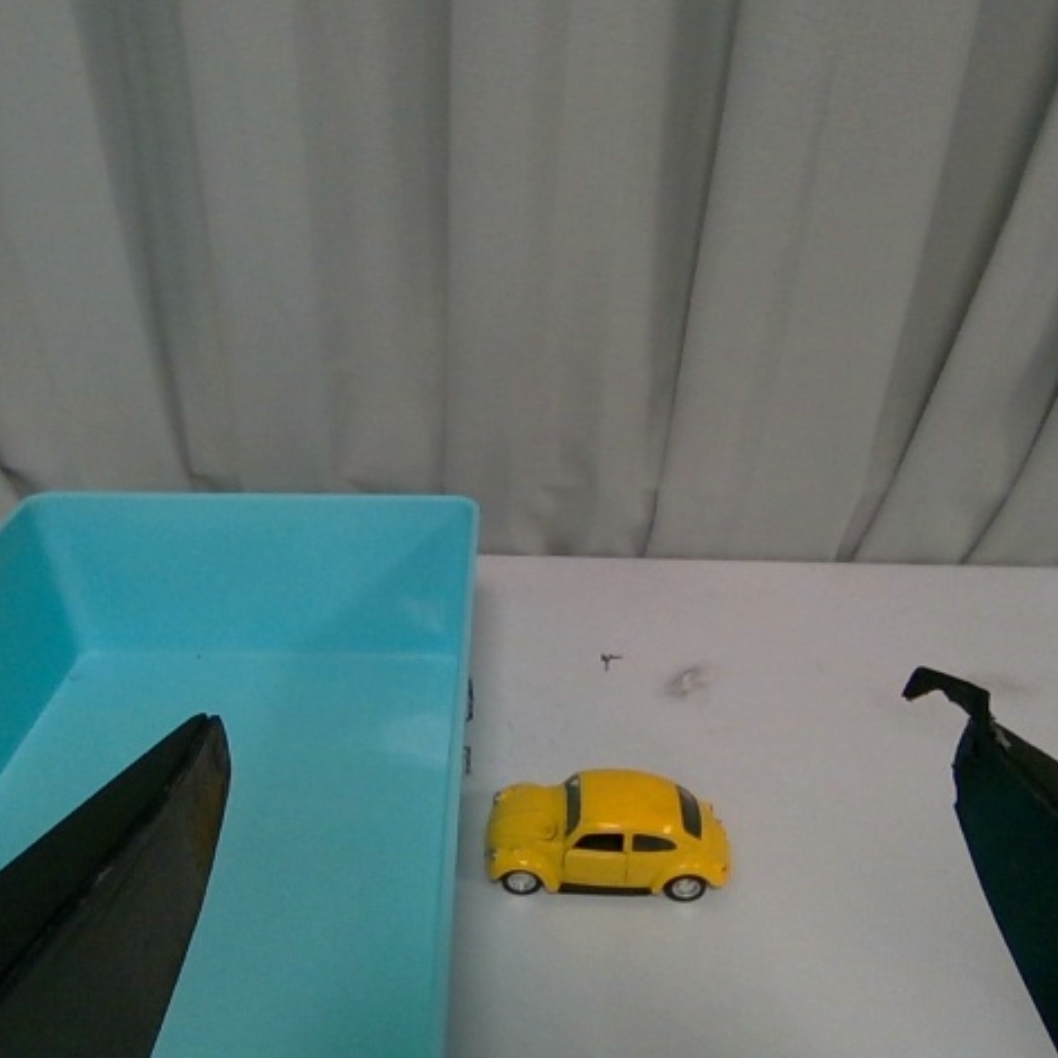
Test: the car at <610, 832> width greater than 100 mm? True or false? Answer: False.
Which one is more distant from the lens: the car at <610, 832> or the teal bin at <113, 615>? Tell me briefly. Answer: The farther one is the teal bin.
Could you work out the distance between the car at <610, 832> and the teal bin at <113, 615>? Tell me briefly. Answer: That's roughly 309 mm.
